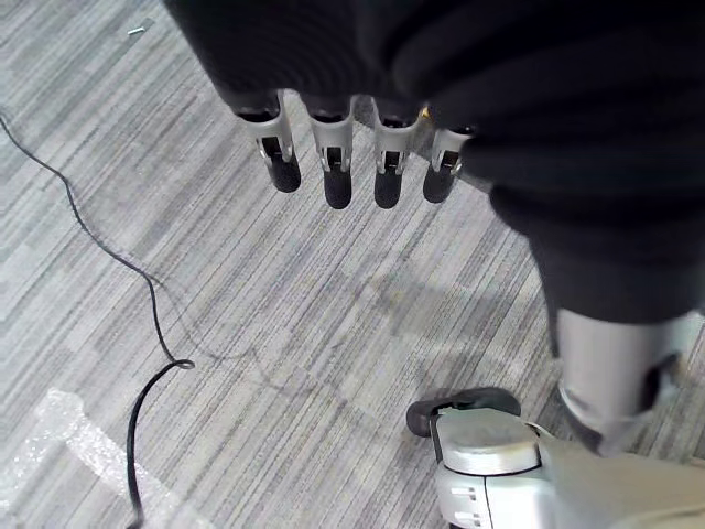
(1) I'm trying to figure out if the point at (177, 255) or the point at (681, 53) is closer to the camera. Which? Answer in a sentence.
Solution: Depth-wise, of the point at (177, 255) and the point at (681, 53), the nearer is the point at (681, 53).
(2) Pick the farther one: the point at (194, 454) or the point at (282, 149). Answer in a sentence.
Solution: Between the point at (194, 454) and the point at (282, 149), the one lying at greater depth is the point at (194, 454).
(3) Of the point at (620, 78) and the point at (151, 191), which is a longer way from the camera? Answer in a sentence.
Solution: Comparing the point at (151, 191) and the point at (620, 78), the more distant object is the point at (151, 191).
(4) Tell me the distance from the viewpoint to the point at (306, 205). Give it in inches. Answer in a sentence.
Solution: The image puts the point at (306, 205) at a depth of 27.2 in.
